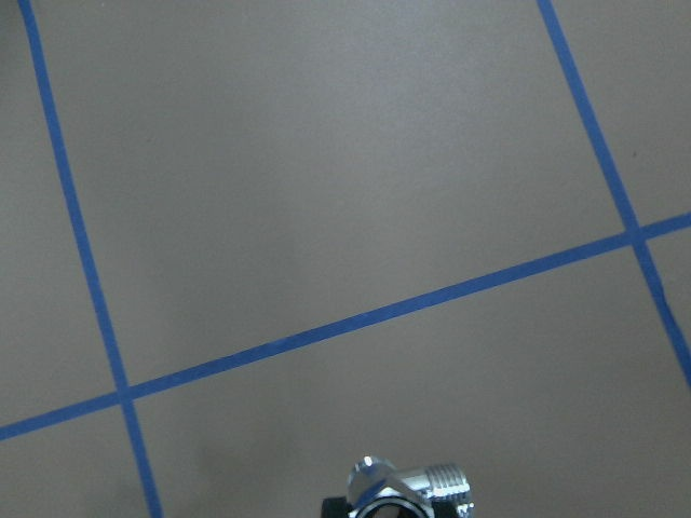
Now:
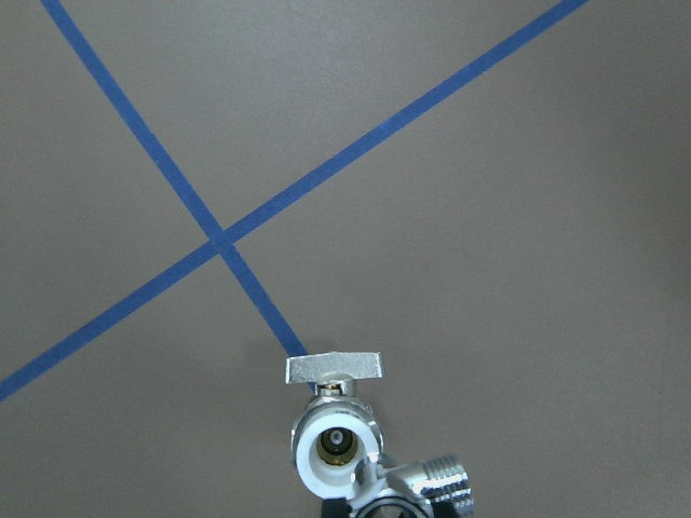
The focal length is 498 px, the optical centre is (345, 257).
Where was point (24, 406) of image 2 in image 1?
out of view
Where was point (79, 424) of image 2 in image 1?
out of view
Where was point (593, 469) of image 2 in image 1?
out of view
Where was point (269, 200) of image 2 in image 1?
[170, 376]
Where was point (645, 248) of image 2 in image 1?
out of view
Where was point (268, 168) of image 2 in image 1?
[177, 351]
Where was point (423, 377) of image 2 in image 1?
out of view
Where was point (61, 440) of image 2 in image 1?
out of view
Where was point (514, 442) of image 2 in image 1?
out of view
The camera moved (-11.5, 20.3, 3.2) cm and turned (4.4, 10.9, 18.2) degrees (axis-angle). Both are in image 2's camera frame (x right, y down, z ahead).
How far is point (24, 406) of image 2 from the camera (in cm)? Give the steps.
In image 1: out of view, so can't triangulate
Depth ≈ 29.1 cm
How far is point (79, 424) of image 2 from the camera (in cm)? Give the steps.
In image 1: out of view, so can't triangulate
Depth ≈ 29.0 cm
